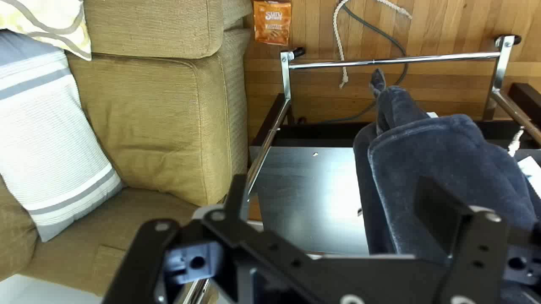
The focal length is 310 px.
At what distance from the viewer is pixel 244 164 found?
4.458ft

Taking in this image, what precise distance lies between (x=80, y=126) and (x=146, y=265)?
1090mm

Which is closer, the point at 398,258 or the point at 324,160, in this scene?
the point at 398,258

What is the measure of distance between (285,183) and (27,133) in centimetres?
75.2

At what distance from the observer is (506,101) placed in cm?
94.6

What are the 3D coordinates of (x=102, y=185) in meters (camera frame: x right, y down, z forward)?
(-0.609, 0.118, 1.109)

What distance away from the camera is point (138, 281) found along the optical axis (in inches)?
3.29

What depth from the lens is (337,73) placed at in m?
1.211

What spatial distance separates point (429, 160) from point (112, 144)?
1032 millimetres

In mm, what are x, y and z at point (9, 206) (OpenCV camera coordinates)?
(-793, 161, 936)

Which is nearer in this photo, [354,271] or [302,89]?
[354,271]

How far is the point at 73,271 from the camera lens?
3.367 feet

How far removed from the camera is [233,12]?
1.016 m

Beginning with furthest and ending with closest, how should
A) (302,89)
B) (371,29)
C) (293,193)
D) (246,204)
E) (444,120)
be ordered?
(302,89), (371,29), (293,193), (444,120), (246,204)

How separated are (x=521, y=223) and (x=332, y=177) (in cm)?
69.8

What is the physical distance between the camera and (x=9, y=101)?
0.814m

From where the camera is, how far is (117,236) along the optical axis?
40.98 inches

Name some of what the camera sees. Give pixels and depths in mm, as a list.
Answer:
- dark table (295,198): 1010 mm
- striped pillow (55,139): 937 mm
- bench (144,127): 979 mm
